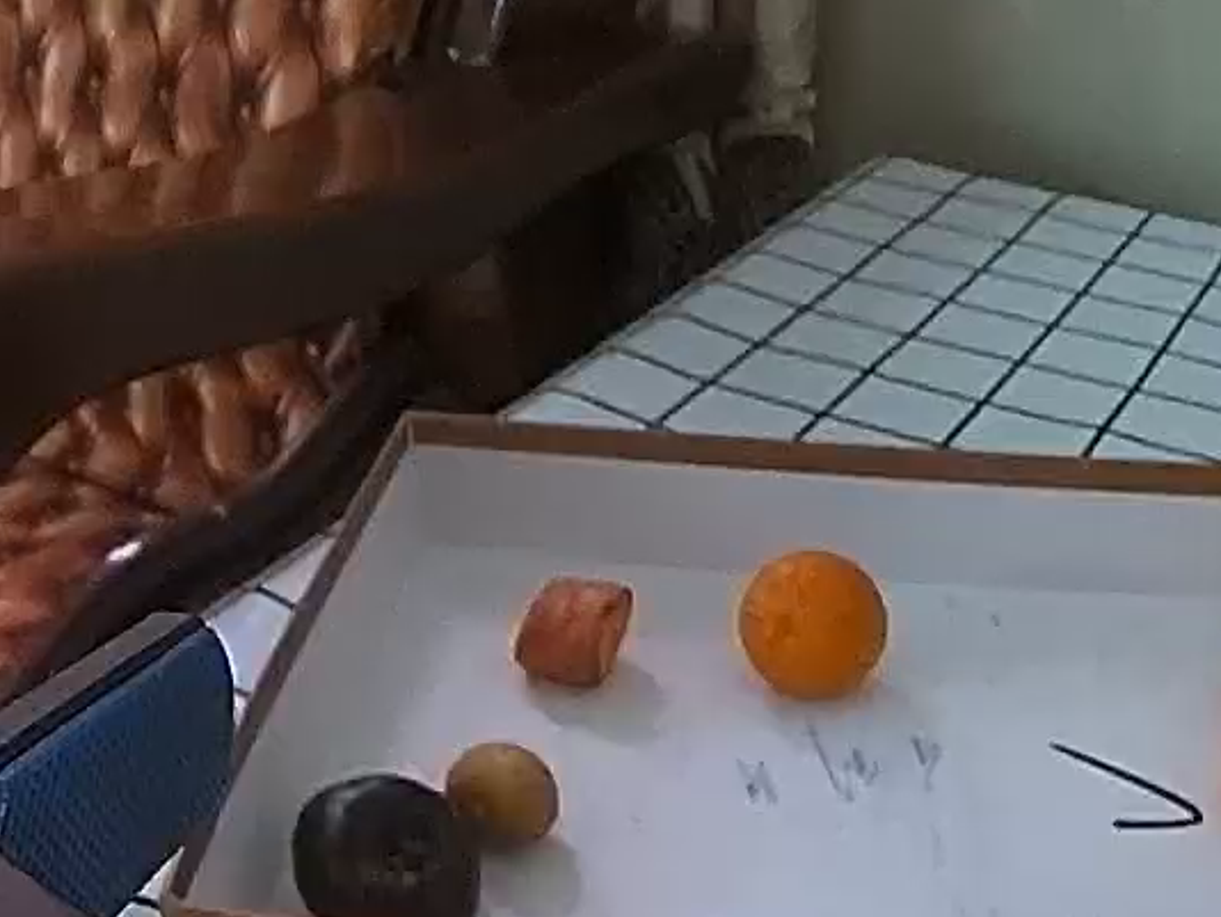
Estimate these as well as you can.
Question: Of the two upright gridlines in a rule-of-thirds overlay, which one, right or left, is more distant from the dark fruit seen at <387, 854>?
[A] right
[B] left
Answer: [A]

Question: Reading the photo as a north-up map, which of the large orange seen at <805, 616> or the dark fruit seen at <387, 854> would you reach first when walking in from its southern edge?
[A] the large orange
[B] the dark fruit
Answer: [B]

Question: In the camera image, which way does the gripper travel when it goes straight from the large orange seen at <805, 616> over to the dark fruit seen at <387, 854>: left or right?
[A] right
[B] left
Answer: [B]

Question: Treated as a south-up map, would the dark fruit seen at <387, 854> lie to the south of the large orange seen at <805, 616>?
[A] yes
[B] no
Answer: [B]

